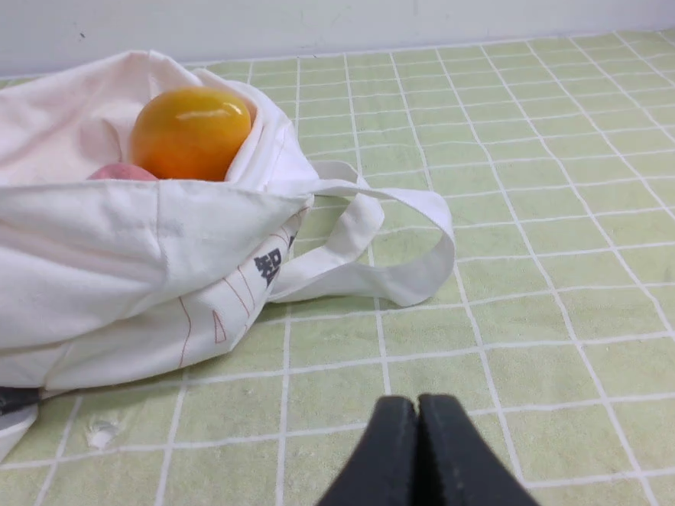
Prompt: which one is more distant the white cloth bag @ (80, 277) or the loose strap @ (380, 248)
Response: loose strap

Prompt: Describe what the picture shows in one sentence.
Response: A white cloth bag with a looped strap lies on green tiles with pale grout, with an orange-yellow item and a pinkish one visible inside, and dark gripper fingers at the bottom edge.

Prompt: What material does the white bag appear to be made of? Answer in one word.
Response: Fabric

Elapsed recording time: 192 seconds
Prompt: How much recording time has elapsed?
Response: 192 seconds

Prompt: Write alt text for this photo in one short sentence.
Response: An open white bag holding round fruit-like items rests on a green tiled surface.

